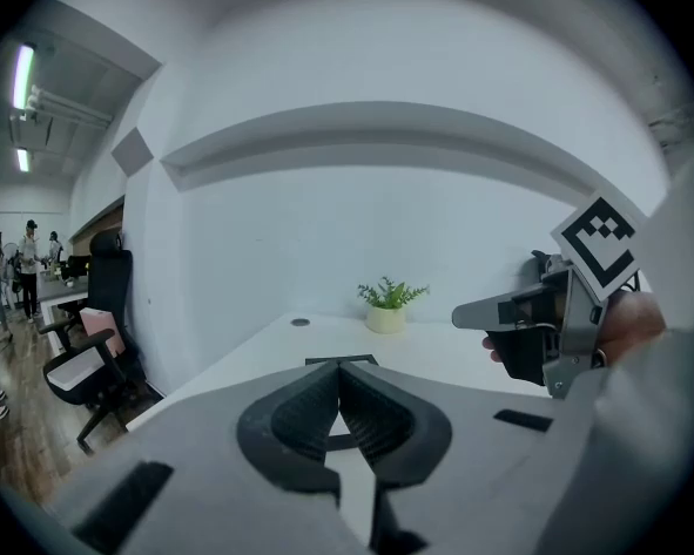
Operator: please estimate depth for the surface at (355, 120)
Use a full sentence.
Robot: Looking through the camera, the surface at (355, 120) is about 50.2 cm away.
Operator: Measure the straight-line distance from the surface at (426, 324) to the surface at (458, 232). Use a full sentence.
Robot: The surface at (426, 324) and the surface at (458, 232) are 35.0 cm apart.
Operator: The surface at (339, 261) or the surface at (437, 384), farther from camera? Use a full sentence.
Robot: Comparing the surface at (339, 261) with the surface at (437, 384), the object at greater depth is the surface at (339, 261).
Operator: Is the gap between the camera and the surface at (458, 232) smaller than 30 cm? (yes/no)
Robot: No.
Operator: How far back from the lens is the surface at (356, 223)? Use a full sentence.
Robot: In this image, the depth of the surface at (356, 223) is roughly 61.6 cm.
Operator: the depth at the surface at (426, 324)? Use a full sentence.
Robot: The distance between the lens and the surface at (426, 324) is 60.2 cm.
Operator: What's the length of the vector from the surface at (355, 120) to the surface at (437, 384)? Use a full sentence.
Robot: The distance separating the surface at (355, 120) and the surface at (437, 384) is roughly 74.2 cm.
